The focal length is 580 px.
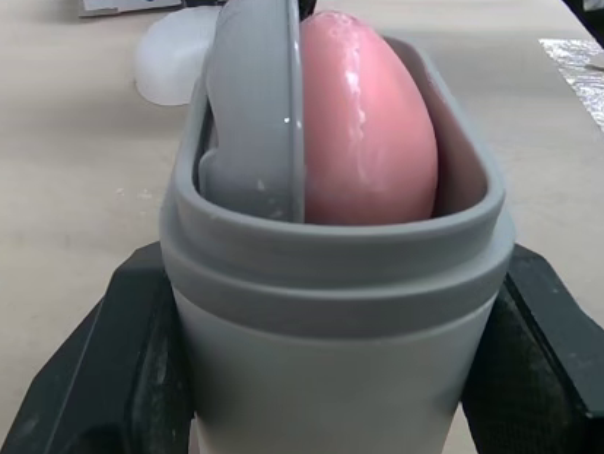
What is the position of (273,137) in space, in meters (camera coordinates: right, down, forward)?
(-0.003, -0.010, 0.065)

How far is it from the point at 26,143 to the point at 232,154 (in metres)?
0.193

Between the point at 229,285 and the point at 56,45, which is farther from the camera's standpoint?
the point at 56,45

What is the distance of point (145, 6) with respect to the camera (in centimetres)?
34.1

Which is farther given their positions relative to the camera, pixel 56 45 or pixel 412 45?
pixel 56 45

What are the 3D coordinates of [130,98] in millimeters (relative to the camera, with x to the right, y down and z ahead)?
(-80, -60, 262)

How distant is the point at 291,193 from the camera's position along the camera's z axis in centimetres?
6.5

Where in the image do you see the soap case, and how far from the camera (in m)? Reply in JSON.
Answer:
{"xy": [331, 301], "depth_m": 0.059}

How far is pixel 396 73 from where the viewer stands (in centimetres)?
7.5

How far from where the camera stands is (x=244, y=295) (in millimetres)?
61

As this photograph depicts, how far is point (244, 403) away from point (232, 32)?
0.152 ft

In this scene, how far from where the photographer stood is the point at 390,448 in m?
0.077

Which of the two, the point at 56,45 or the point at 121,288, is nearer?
the point at 121,288

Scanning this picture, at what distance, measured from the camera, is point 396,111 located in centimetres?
7.1

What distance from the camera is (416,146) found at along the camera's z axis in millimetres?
71

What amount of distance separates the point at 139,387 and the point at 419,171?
1.62 inches

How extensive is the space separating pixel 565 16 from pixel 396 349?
366 mm

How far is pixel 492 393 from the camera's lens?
0.249 ft

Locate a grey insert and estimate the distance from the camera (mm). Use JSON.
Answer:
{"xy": [256, 97], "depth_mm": 66}
